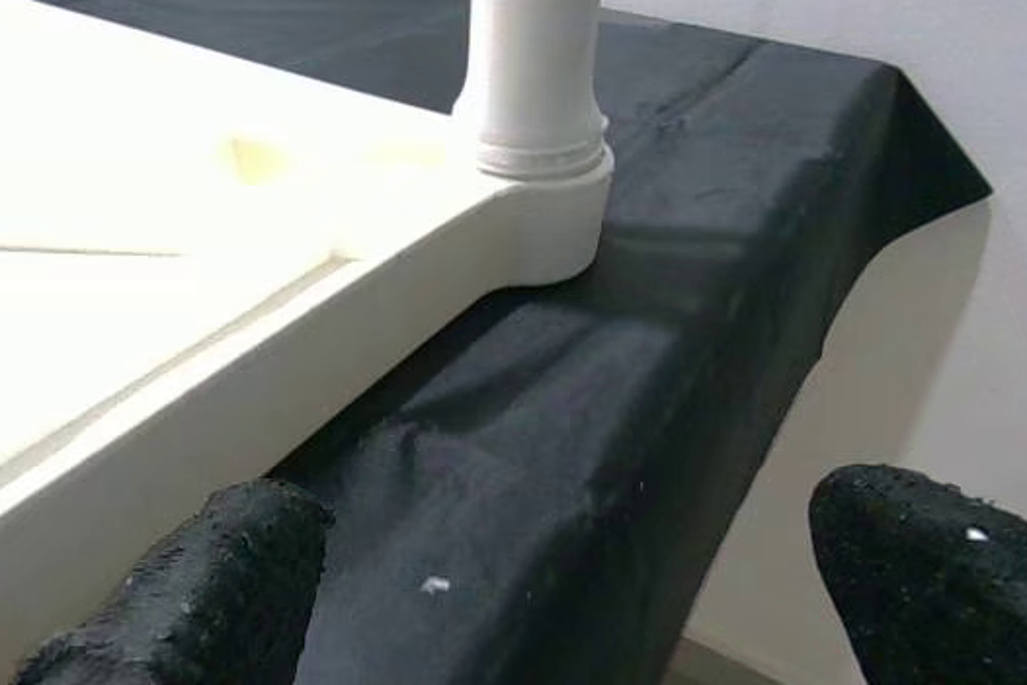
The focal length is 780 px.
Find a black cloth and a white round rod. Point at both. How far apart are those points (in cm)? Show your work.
Black cloth: at (535, 488), depth: about 18.6 cm
White round rod: at (528, 112), depth: about 20.6 cm
Offset across the image: about 9.9 cm
Depth offset = 20.6 - 18.6 = 2.0 cm
Total distance = sqrt(offset across the image^2 + depth offset^2) = sqrt(9.9^2 + 2.0^2) = 10.1 cm
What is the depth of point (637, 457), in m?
0.198
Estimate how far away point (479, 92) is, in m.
0.211
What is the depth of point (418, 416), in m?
0.203
